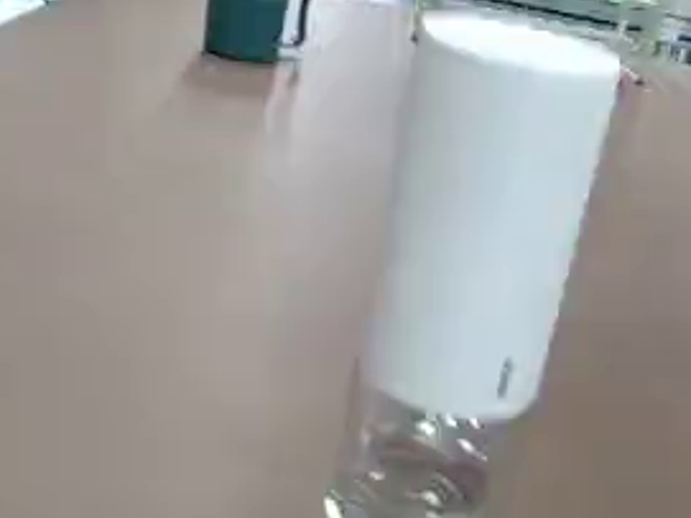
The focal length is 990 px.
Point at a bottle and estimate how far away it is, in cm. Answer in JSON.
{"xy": [508, 108], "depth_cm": 26.7}
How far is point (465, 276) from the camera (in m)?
0.288
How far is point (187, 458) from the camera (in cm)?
37.6
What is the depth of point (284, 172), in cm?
69.6
